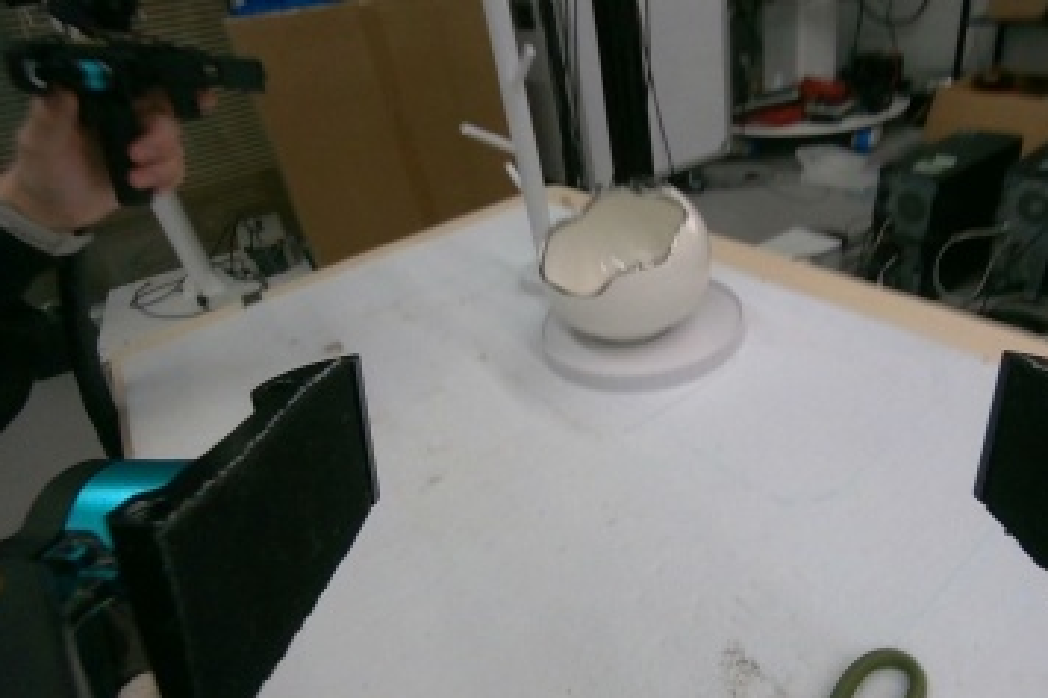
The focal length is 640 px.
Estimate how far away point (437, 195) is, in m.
2.126
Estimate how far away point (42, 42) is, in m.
0.396
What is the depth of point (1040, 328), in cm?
150.5
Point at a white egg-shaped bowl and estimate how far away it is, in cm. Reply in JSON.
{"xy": [625, 295], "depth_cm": 44.5}
